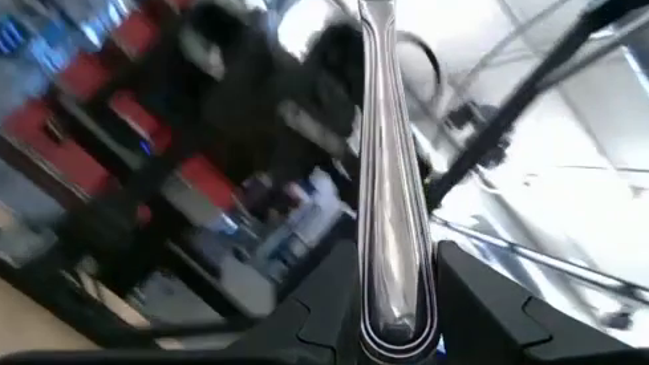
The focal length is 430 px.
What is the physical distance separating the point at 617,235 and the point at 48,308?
12.244 ft

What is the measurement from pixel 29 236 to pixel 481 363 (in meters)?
0.76

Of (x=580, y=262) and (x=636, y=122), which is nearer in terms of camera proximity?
(x=636, y=122)

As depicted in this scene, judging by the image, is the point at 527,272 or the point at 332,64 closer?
the point at 332,64

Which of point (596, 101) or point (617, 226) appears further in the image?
point (617, 226)

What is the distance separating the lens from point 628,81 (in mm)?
2344

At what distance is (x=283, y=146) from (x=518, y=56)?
3093 millimetres

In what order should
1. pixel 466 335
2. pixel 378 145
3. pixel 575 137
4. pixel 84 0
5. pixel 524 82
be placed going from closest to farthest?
pixel 466 335, pixel 378 145, pixel 524 82, pixel 575 137, pixel 84 0

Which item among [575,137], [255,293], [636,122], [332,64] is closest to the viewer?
[332,64]

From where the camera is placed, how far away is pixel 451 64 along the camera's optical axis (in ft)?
11.68

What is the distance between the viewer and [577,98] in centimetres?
275.2

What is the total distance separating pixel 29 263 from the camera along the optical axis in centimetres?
60.8

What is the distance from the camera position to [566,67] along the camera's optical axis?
29.47 inches

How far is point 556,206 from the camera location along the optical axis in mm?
3598

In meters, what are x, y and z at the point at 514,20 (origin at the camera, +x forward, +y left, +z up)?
(2.700, -1.227, 1.047)

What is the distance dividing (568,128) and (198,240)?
2.84 metres

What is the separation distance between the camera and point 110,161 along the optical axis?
1203mm

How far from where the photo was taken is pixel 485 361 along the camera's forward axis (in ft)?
0.22

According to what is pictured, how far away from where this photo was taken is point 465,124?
368.1 centimetres

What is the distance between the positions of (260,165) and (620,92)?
2.87m

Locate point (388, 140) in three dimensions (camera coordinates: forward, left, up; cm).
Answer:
(11.0, -1.7, 1.1)

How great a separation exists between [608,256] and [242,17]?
4.03 meters

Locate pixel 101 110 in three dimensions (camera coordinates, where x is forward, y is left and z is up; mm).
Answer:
(1219, 607, 196)
